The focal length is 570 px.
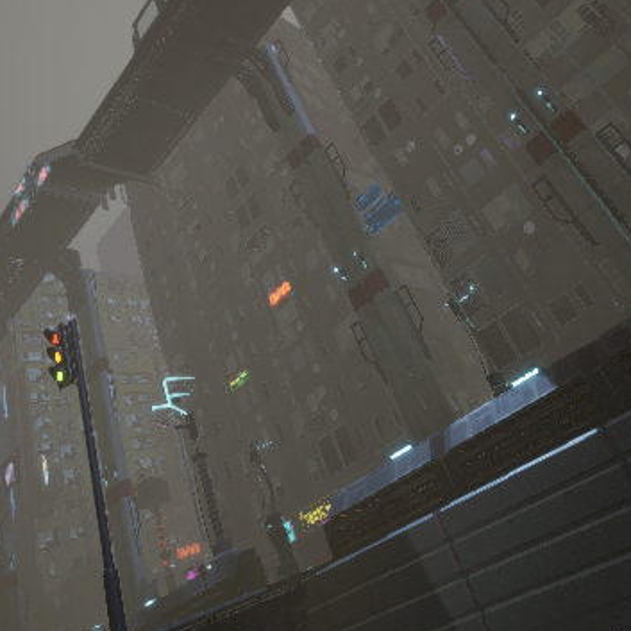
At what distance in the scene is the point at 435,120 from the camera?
32.5 metres

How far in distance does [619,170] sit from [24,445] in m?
68.3

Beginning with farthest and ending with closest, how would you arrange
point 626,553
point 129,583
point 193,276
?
point 193,276 > point 129,583 > point 626,553

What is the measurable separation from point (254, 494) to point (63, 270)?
924 inches

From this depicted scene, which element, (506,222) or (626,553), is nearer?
(626,553)

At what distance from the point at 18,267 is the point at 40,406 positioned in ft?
93.4

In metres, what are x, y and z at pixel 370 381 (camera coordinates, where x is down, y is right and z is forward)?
(3.72, 3.39, 35.46)

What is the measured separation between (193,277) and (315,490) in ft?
67.0

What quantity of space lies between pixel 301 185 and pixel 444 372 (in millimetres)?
14620

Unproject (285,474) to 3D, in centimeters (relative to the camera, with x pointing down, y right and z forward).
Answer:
(952, -182, 3775)

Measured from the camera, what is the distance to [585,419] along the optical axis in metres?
16.5

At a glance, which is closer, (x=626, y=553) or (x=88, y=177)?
(x=626, y=553)

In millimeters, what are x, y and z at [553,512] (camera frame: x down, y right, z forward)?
(5232, 6539, 16508)

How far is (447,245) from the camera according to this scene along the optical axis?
1188 inches

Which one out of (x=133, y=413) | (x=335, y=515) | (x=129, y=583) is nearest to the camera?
(x=335, y=515)

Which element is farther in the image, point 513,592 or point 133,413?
point 133,413

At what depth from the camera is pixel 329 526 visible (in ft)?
74.6

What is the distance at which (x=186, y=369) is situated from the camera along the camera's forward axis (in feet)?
151

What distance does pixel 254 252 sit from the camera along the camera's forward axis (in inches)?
1625

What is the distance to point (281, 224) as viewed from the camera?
40823 mm

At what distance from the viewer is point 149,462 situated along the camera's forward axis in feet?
254

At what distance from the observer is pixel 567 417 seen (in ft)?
55.0

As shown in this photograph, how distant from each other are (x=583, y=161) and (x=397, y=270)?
1994cm
